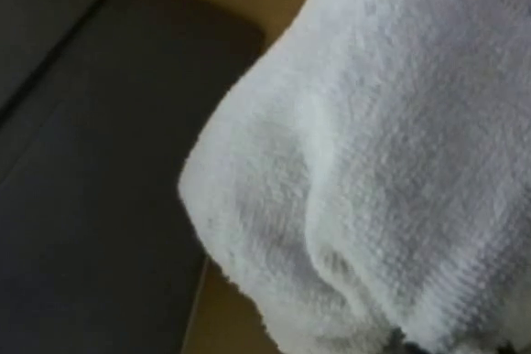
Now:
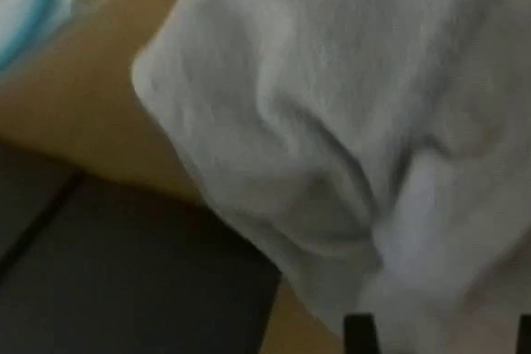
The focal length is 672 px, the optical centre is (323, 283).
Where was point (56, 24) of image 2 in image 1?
out of view
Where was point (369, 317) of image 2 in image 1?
on the gripper
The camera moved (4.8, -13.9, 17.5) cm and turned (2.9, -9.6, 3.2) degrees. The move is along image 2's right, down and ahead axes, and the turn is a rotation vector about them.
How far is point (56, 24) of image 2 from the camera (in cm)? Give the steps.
Same point in image 1: out of view, so can't triangulate
Estimated depth ≈ 17.6 cm
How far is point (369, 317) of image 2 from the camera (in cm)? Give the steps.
Same point in image 1: it moves with the camera, so can't triangulate
Estimated depth ≈ 16.3 cm
